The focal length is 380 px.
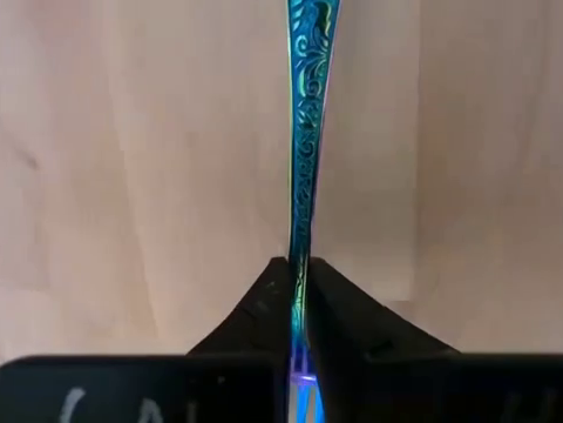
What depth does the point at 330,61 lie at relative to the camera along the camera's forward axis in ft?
0.317

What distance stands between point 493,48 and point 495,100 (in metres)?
0.012

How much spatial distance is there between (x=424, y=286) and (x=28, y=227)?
140mm

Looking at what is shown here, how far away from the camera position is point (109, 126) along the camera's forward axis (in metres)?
0.120

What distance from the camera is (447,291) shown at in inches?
4.29

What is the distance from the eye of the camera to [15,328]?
0.155m

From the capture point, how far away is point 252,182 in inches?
4.47

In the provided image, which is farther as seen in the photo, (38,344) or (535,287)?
(38,344)

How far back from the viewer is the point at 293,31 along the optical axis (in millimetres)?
94

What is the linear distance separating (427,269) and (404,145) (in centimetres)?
3.6

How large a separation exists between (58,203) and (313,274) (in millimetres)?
98

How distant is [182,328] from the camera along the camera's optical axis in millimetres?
134

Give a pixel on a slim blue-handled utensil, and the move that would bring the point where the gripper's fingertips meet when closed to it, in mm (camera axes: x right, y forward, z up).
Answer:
[303, 129], offset (1, -13, 41)

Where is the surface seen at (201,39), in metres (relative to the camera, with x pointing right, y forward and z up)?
(-0.023, 0.106, 0.048)

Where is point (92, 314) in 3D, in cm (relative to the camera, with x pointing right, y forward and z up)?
(-7.3, 14.2, -4.0)

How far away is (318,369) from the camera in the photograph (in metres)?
0.087

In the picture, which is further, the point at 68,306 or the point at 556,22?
the point at 68,306
